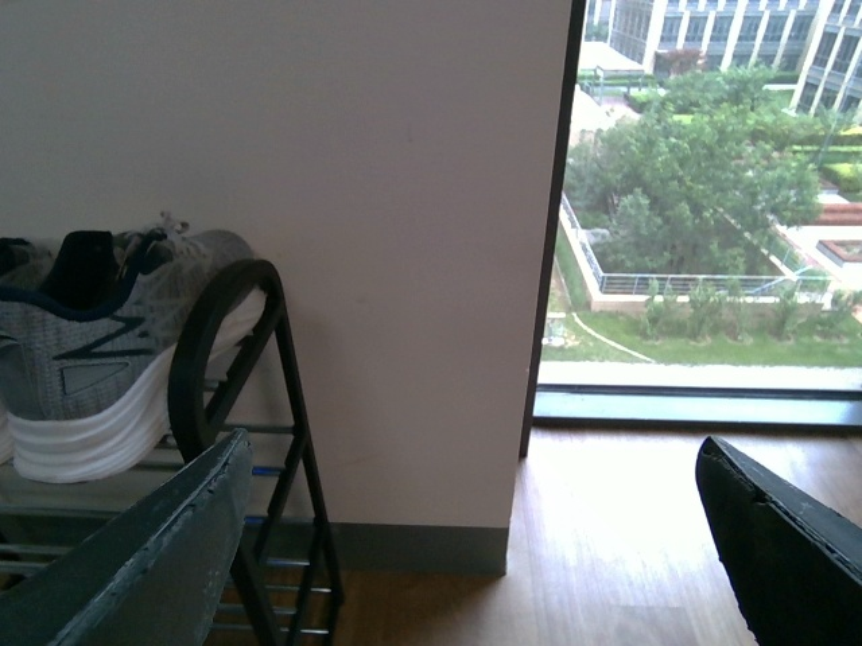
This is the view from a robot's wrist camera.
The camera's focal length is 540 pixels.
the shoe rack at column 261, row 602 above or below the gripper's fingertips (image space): below
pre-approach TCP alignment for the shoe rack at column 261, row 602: left: 0.14 metres, then down: 0.33 metres
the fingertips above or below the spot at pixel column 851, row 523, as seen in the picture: above
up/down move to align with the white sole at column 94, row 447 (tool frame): down: 0.14 metres
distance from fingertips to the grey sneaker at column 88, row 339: 0.28 metres
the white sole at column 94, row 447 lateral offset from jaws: left: 0.20 metres
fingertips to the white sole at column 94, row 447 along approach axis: 0.15 metres
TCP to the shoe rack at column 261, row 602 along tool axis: 0.18 metres
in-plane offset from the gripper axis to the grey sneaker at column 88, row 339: left: 0.20 metres, then down: 0.08 metres
